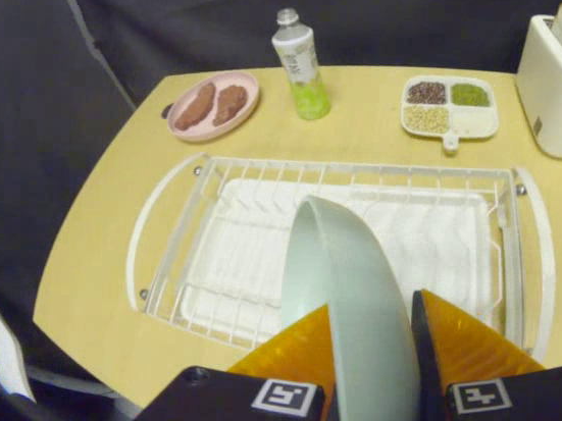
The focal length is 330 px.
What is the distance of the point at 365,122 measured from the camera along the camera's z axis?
541mm

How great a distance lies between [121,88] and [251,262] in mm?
850

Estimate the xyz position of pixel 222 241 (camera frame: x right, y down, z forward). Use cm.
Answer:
(-8.6, 5.1, 46.9)

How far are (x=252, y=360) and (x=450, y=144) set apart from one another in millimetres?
468

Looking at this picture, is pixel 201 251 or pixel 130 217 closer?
pixel 201 251

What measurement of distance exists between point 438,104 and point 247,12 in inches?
20.16

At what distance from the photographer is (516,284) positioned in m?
0.27

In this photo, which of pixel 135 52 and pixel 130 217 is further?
pixel 135 52

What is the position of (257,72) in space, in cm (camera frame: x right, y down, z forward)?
(-7.8, -37.9, 74.9)

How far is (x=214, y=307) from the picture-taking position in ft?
1.35

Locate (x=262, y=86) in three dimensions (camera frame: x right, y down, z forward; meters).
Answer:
(-0.056, -0.316, 0.702)

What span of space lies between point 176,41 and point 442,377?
0.96 metres

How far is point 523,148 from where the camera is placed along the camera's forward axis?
1.350 feet

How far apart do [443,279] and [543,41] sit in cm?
42.8

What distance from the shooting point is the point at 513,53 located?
0.52m

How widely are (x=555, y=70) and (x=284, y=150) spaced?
0.45 meters

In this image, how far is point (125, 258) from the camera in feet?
1.71

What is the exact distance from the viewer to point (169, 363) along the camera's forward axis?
1.308 feet

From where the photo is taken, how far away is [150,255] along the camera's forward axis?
506 millimetres

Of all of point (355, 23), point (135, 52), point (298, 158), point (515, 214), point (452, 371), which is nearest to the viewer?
point (452, 371)

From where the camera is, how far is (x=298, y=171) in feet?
1.65

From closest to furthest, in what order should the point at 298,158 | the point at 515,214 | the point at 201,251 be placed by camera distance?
the point at 515,214 → the point at 201,251 → the point at 298,158

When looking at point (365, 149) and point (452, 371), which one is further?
point (365, 149)
